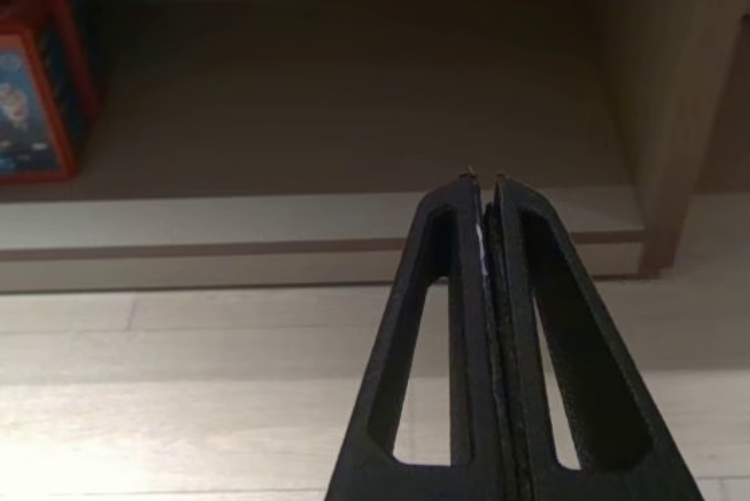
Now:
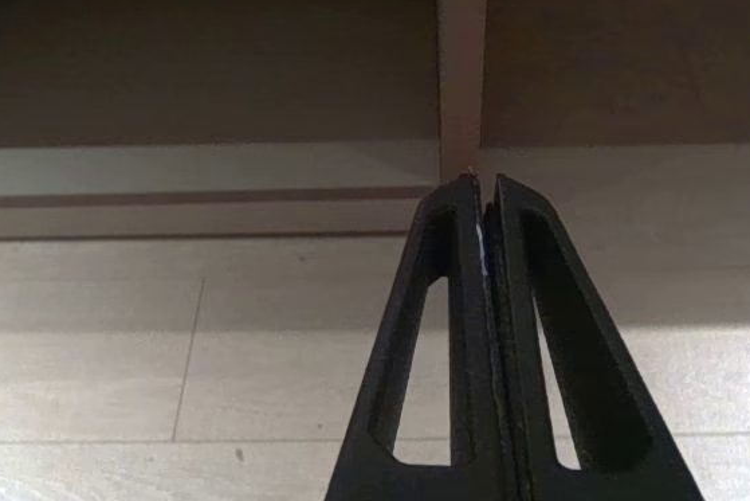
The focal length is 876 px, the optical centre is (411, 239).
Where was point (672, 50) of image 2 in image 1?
out of view
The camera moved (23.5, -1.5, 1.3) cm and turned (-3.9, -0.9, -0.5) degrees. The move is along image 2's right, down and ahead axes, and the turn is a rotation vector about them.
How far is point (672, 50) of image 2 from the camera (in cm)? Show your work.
Same point in image 1: out of view, so can't triangulate
Estimated depth ≈ 116.0 cm
